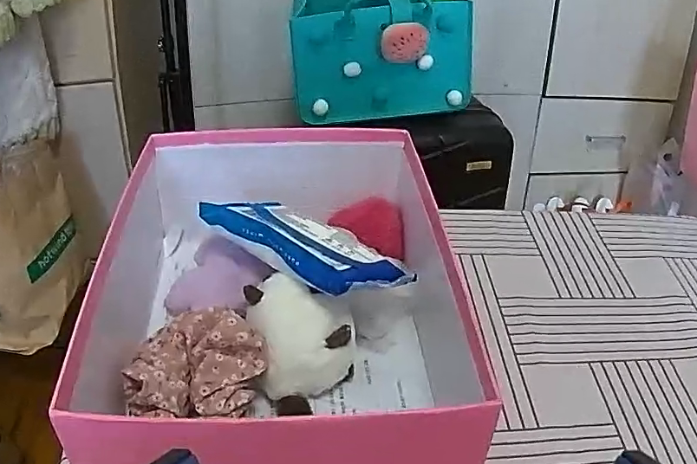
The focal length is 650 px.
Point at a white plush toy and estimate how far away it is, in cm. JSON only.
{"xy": [307, 329], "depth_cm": 38.2}
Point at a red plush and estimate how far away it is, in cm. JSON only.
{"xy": [374, 219], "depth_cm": 50.4}
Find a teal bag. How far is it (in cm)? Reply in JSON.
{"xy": [369, 51], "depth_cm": 96.2}
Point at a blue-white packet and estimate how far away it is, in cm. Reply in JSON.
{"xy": [321, 254], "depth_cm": 39.9}
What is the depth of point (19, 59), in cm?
100.0
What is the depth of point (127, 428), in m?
0.26
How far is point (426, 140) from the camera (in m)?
1.05
